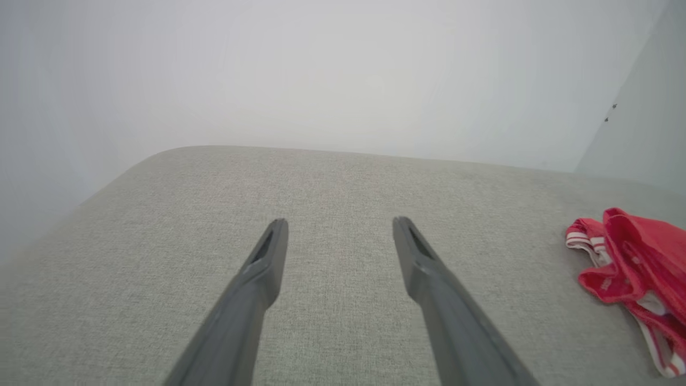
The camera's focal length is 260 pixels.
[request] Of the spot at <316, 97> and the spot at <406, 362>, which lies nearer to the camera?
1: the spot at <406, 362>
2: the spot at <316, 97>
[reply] 1
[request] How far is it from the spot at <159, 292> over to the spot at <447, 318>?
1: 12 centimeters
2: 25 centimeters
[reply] 2
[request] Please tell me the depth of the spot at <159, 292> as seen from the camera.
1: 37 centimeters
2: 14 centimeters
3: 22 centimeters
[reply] 3
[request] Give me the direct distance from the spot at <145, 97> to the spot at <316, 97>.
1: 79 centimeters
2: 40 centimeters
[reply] 2
